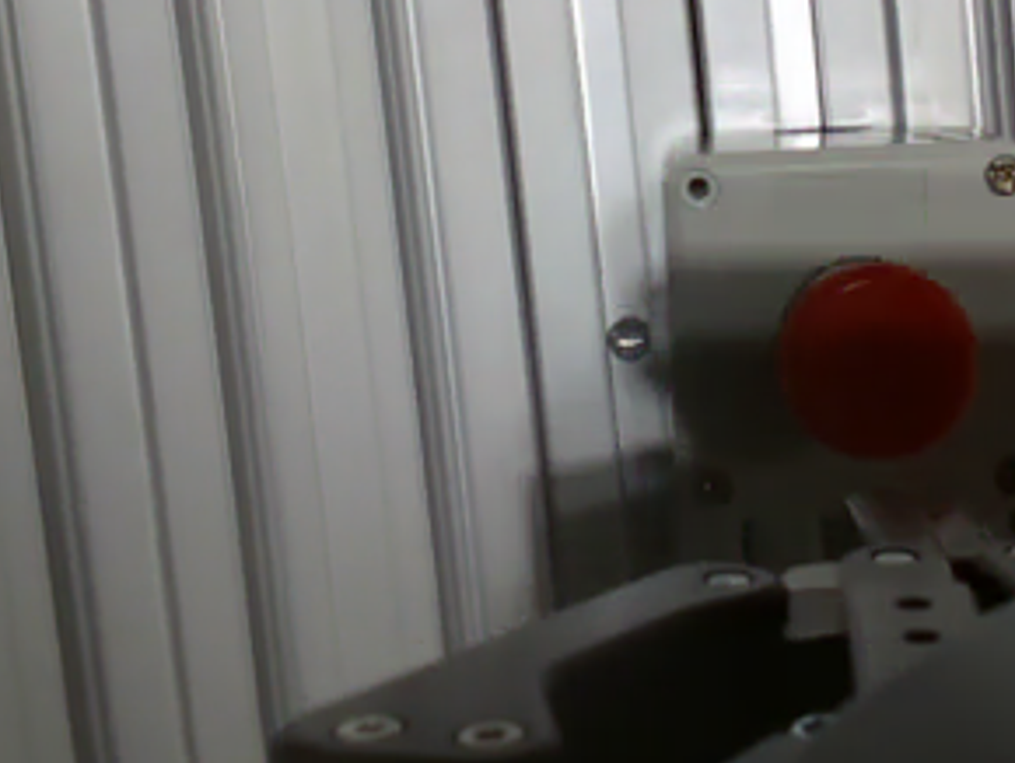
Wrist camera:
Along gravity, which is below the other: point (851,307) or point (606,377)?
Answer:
It's point (606,377).
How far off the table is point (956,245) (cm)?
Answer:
Its height is 6.7 centimeters.
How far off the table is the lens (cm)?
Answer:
The camera is at 36.4 centimeters.
